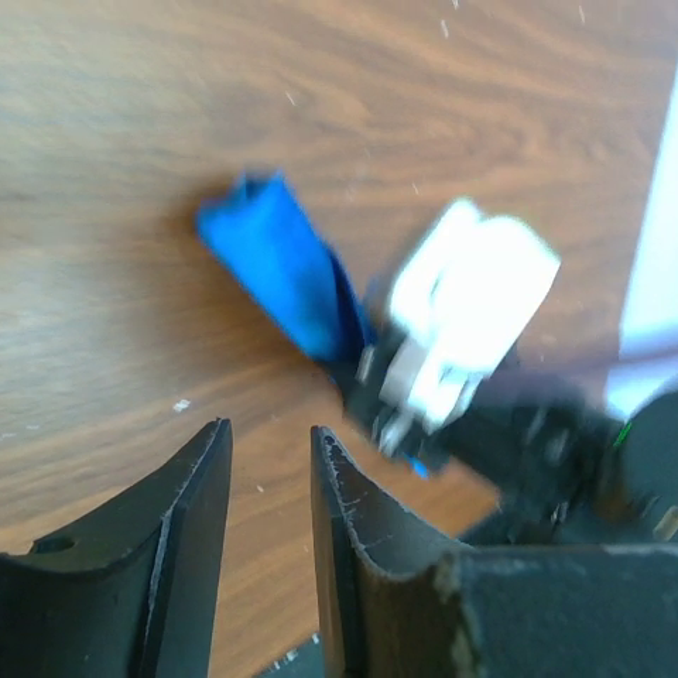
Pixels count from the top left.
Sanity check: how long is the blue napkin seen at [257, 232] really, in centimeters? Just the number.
11.3
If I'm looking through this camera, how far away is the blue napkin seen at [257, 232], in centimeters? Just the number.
25.6
